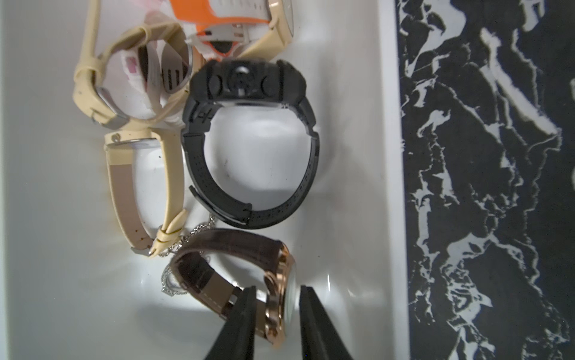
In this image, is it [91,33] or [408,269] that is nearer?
[91,33]

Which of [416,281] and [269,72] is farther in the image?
[416,281]

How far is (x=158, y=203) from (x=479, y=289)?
22.0 cm

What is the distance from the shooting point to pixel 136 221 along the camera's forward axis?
136mm

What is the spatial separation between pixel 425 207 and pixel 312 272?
3.38 inches

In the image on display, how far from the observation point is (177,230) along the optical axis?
131 millimetres

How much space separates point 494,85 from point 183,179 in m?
0.213

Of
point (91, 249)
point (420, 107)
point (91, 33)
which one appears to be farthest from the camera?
point (420, 107)

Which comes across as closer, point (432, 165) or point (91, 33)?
point (91, 33)

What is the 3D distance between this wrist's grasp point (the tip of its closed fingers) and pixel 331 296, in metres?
0.050

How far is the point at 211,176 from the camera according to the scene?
12.8 cm

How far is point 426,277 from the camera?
0.133 meters

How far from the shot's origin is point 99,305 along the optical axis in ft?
0.386

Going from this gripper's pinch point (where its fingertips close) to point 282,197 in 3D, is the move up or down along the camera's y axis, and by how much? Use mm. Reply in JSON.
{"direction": "up", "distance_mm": 41}

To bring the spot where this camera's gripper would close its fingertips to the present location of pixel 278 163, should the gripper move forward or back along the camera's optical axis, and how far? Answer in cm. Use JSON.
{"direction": "forward", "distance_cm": 4.6}

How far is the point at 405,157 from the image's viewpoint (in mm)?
137

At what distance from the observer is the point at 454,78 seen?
136 mm

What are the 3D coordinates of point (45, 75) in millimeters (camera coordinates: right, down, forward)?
(-113, -48, 97)

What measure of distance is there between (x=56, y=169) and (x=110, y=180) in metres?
0.025

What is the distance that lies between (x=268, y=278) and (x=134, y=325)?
4.51 inches

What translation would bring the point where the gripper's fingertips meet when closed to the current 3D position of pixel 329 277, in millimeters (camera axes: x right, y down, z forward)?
(28, 7, 37)

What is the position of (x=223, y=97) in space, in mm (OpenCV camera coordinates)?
(-26, -36, 92)

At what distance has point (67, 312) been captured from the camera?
0.104 meters

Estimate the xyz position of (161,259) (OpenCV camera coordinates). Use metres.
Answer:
(-0.082, 0.050, 0.139)

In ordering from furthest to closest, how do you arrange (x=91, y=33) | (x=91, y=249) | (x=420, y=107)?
(x=420, y=107), (x=91, y=249), (x=91, y=33)

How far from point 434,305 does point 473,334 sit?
0.029 m

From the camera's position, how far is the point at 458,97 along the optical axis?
0.135 m
